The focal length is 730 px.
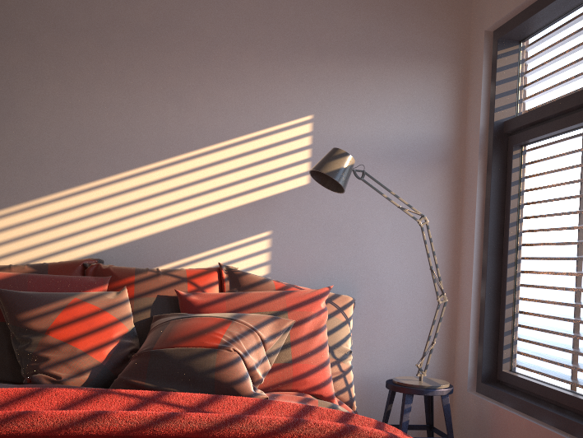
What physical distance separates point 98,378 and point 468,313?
6.66 feet

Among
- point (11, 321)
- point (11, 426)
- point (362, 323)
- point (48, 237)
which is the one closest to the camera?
point (11, 426)

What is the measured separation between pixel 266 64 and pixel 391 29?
732 millimetres

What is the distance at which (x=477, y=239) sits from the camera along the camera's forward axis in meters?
3.92

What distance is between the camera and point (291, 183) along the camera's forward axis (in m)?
3.97

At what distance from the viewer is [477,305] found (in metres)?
3.91

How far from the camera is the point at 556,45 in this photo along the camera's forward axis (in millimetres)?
3564

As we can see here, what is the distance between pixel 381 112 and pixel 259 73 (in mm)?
708

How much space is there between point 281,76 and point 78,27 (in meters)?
1.09

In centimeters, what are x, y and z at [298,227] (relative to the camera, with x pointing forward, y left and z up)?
(397, -4, -5)

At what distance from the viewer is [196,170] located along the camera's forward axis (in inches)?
153

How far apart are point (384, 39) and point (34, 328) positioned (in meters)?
2.42

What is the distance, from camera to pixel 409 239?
13.3ft

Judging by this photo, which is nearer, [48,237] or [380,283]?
[48,237]

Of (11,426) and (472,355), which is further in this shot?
(472,355)

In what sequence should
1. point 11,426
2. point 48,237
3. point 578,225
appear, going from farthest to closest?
1. point 48,237
2. point 578,225
3. point 11,426

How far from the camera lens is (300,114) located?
3999 millimetres

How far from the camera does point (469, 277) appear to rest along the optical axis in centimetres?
395

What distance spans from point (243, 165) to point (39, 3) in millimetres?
1339

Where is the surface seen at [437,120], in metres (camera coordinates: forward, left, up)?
(4.12, -0.82, 0.55)

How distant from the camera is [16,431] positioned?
1787 mm

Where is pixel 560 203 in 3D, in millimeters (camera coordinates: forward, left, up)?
(3413, -1249, 69)

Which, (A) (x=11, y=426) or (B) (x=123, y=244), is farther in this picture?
(B) (x=123, y=244)
